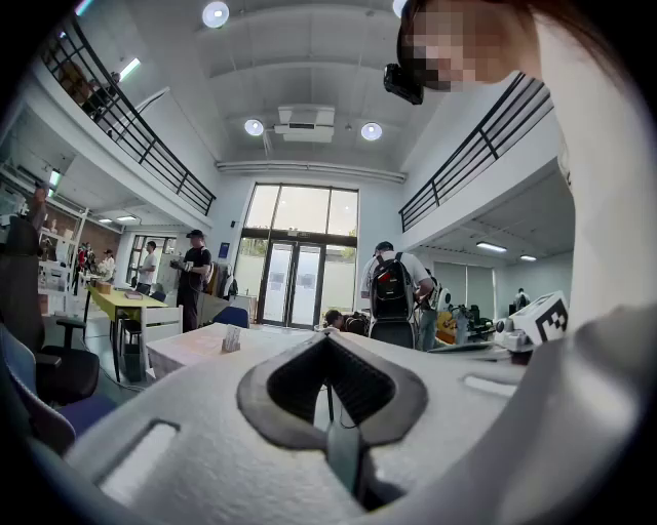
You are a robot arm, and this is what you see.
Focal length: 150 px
1. distance from camera to the small holder at (233, 340)? Answer in feet. No need to be exact. Reply in plain English.
The small holder at (233, 340) has a depth from the camera of 2 ft.
2. What's the range from the camera to the point at (325, 153)? Answer in feet. No need to be exact. Reply in plain English.
The photo places the point at (325, 153) at a depth of 15 ft.
3. What's the distance to the point at (399, 159) from the camera position? Answer in feet. No need to be exact. Reply in plain English.
Looking through the camera, the point at (399, 159) is about 14 ft away.
